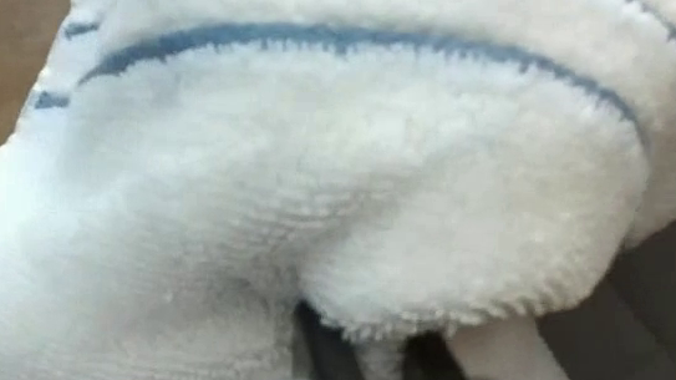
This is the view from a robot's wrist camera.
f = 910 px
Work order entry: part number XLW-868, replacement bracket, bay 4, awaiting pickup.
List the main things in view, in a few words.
White towel with blue stripes, dark gripper-like parts, brown surface
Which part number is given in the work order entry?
XLW-868
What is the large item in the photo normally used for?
Drying or wiping things
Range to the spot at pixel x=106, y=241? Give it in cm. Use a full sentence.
From the lens, the spot at pixel x=106, y=241 is about 14.9 cm away.
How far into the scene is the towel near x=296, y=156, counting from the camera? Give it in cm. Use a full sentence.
The towel near x=296, y=156 lies at roughly 14.6 cm from the camera.
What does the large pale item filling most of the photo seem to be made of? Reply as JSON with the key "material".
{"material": "fluffy fabric"}
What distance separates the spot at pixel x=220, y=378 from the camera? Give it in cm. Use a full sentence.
Looking through the camera, the spot at pixel x=220, y=378 is about 15.2 cm away.
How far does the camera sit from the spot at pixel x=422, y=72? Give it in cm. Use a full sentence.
Seen from the camera, the spot at pixel x=422, y=72 lies at a depth of 15.1 cm.
